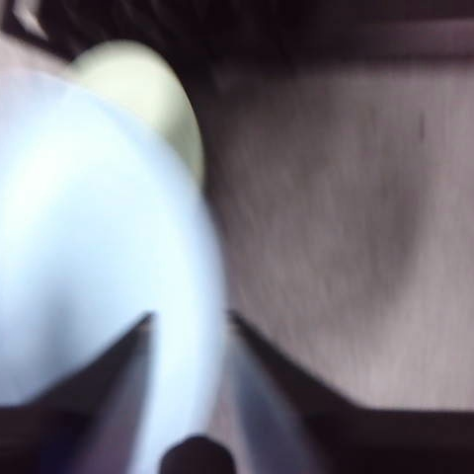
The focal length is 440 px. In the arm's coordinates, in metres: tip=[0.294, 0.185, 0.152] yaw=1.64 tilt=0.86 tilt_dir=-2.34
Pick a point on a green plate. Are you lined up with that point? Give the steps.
Green plate: at (134, 89)
Spot straight below the gripper: (351, 331)
Gap right in the picture ≈ -0.124 m
Gap up in the picture ≈ 0.167 m
Picture right, in the arm's axes = (cos(yaw), sin(yaw)) = (cos(1.64), sin(1.64)) = (-0.069, 0.998)
Picture up, in the arm's axes = (-sin(yaw), cos(yaw)) = (-0.998, -0.069)
Move = gap right × picture right + gap up × picture up = -0.124 × (-0.069, 0.998) + 0.167 × (-0.998, -0.069) = (-0.158, -0.135) m
New position = tip + move = (0.294, 0.185) + (-0.158, -0.135) = (0.136, 0.050) m
Length of the move = √((-0.158)² + (-0.135)²) = 0.208 m
Lined up (within 0.02 m)? 0.208 ≥ 0.02, so no
